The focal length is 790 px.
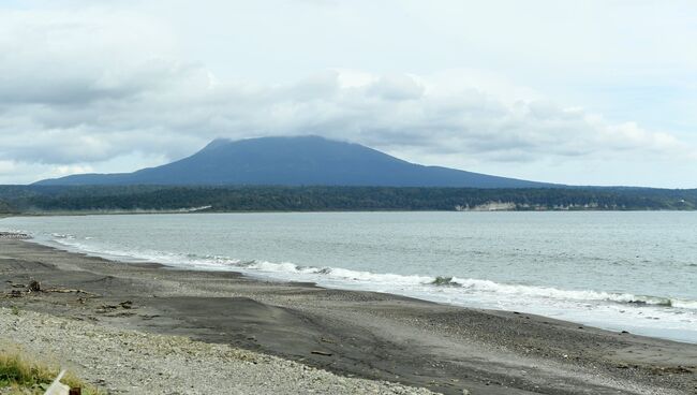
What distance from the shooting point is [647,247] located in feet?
241

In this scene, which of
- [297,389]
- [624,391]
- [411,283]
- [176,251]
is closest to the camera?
[297,389]

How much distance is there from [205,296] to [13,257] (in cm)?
2721

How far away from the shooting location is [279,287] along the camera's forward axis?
106 ft

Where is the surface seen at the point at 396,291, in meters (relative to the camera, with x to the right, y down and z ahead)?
(1.98, 3.90, 32.81)

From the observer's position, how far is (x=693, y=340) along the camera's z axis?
19375 mm

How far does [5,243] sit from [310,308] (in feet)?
173

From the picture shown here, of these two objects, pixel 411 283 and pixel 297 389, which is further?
pixel 411 283

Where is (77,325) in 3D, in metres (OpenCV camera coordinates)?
(-5.47, 2.59, 15.93)

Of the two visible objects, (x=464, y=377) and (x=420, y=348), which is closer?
(x=464, y=377)

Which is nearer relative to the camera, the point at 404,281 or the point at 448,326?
the point at 448,326

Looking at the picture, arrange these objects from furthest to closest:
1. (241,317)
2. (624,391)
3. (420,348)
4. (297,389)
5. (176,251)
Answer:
(176,251)
(241,317)
(420,348)
(624,391)
(297,389)

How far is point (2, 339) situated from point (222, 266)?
113 ft

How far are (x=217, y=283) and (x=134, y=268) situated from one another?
920cm

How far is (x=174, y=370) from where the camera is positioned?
11.5 meters

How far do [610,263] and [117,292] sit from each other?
121ft

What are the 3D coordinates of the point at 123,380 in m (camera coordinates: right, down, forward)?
(-2.99, 2.43, 10.50)

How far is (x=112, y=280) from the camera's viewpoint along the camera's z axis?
1186 inches

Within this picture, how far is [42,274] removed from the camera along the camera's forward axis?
108ft

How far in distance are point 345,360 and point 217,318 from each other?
5605mm

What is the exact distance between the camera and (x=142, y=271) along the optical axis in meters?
38.9

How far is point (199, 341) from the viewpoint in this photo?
15.6 m

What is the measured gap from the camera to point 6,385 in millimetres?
9562
